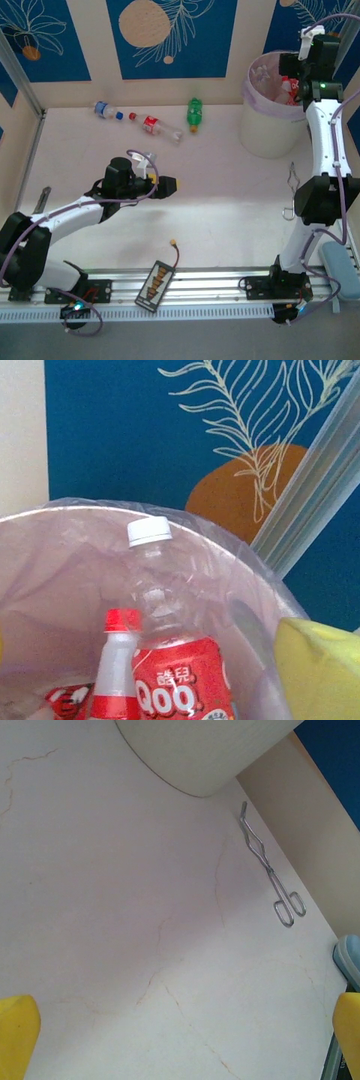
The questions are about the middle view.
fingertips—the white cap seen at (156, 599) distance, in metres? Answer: The gap is 0.179 meters.
